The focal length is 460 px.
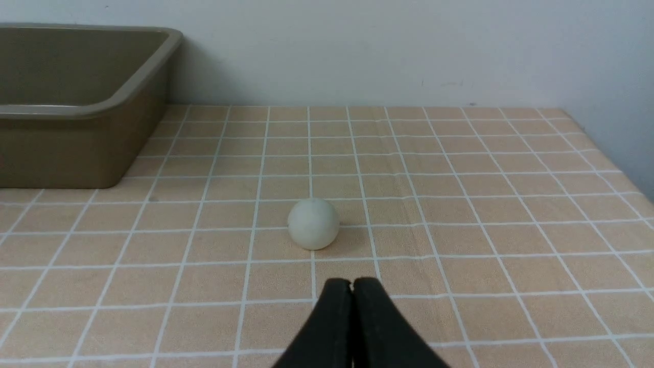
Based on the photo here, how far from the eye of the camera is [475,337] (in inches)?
11.42

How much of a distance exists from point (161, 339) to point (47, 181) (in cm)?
21.1

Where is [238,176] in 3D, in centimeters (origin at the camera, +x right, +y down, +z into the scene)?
(-9.4, -1.5, 44.2)

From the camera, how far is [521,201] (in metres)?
0.416

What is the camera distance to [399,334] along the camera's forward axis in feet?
0.283

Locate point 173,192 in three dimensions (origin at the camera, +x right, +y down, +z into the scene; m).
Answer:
(-0.146, 0.001, 0.416)

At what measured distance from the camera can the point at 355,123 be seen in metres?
0.545

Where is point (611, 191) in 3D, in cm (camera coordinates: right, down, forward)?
(25.5, 0.0, 43.2)

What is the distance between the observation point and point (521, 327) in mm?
297

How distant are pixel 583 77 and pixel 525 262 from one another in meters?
0.331

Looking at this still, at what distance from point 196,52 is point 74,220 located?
0.247m

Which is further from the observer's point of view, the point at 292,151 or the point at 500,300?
the point at 292,151

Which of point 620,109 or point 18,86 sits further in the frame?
point 620,109

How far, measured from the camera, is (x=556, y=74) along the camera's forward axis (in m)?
0.565

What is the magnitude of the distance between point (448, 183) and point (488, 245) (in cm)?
9.1

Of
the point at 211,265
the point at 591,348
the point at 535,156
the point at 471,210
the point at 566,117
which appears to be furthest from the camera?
the point at 566,117

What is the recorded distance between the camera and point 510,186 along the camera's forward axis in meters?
0.437

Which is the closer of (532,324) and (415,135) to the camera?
(532,324)

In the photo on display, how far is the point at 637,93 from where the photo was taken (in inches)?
22.79

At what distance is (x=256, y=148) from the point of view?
48.8cm

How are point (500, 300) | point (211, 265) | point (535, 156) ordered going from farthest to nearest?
point (535, 156) → point (211, 265) → point (500, 300)

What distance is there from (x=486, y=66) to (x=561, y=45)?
0.282 ft

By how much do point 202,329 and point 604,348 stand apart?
24.9cm
